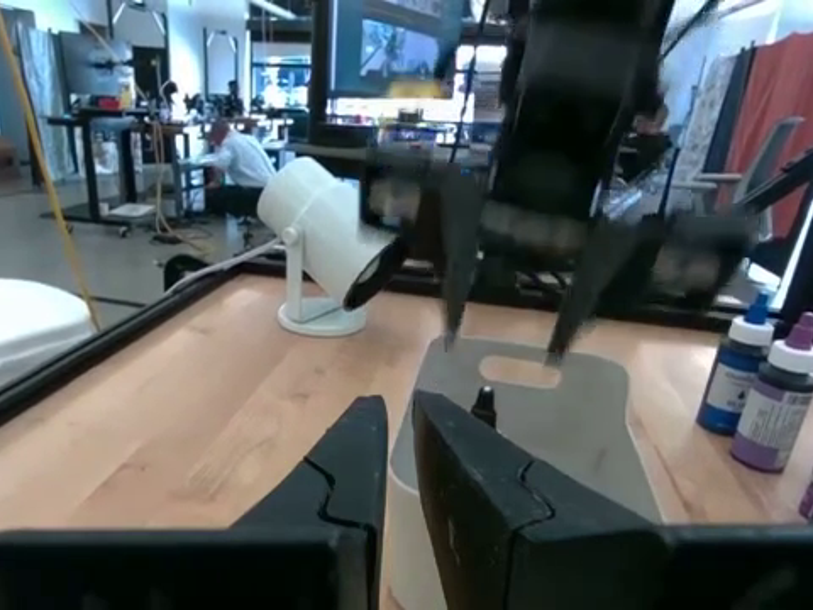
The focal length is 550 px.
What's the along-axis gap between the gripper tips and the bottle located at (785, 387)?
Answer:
24.8 centimeters
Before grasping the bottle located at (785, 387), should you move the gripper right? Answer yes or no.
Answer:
Yes
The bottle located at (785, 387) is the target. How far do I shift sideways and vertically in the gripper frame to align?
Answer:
Right by 30.2 centimeters; down by 12.7 centimeters
